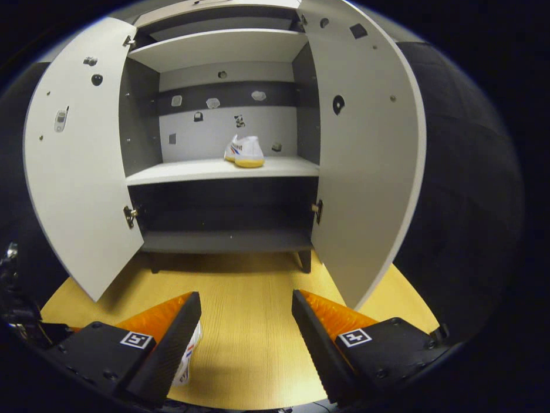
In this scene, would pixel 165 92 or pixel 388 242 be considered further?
pixel 165 92

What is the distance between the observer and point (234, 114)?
561mm

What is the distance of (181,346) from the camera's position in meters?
0.070

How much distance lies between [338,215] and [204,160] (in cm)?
45.1

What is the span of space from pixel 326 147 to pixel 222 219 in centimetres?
40.2

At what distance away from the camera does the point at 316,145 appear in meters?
0.447

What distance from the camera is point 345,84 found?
223 millimetres

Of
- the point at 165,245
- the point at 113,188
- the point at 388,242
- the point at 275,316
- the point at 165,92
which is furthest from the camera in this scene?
the point at 165,92

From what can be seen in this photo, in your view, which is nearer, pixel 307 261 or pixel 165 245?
pixel 165 245

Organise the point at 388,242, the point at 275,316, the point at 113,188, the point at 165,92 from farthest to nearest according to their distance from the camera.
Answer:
the point at 165,92, the point at 275,316, the point at 113,188, the point at 388,242

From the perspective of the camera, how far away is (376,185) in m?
0.216

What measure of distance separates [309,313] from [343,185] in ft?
0.831

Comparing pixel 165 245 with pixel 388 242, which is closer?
pixel 388 242

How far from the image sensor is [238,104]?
0.547 m

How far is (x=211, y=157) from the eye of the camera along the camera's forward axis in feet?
2.016

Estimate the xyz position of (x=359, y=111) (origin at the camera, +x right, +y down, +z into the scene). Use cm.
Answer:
(12.7, -15.1, 21.7)

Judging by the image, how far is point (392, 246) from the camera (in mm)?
184

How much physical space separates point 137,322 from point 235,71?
2.486 ft

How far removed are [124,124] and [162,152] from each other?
0.258 meters

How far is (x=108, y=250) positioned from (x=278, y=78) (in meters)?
0.772

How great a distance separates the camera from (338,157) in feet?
1.011

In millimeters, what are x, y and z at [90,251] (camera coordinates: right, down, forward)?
(-334, 95, 207)

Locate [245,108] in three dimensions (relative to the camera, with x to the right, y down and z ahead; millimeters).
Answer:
(-87, -383, 557)
